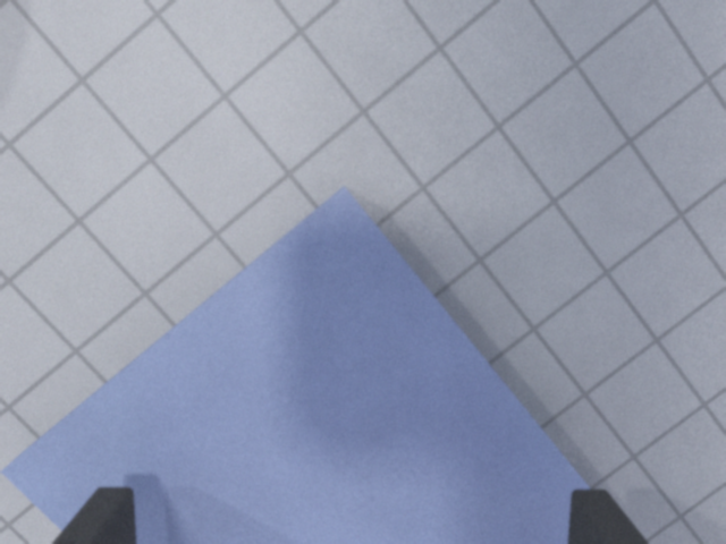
[request] What's the distance to the tile at pixel [311, 415] from the camera position in cm?
[reply] 10.7 cm.
[request] Range to the spot at [348, 513] in cm?
[reply] 11.0 cm.
[request] What is the depth value of the spot at [526, 137] in cm?
[reply] 10.8 cm.
[request] Is the gap between the camera and the spot at [624, 94] smaller than 5 cm? (yes/no)
[reply] No.
